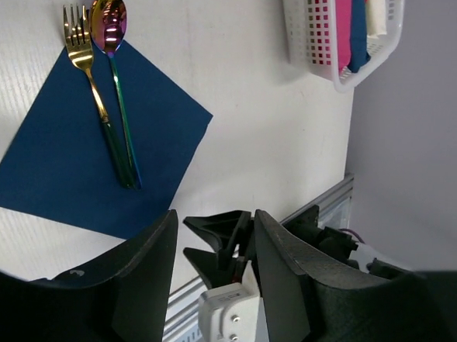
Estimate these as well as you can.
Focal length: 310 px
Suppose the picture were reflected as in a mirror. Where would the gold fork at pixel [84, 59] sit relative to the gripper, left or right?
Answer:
right
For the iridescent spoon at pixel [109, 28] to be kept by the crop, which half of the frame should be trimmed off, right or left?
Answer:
right
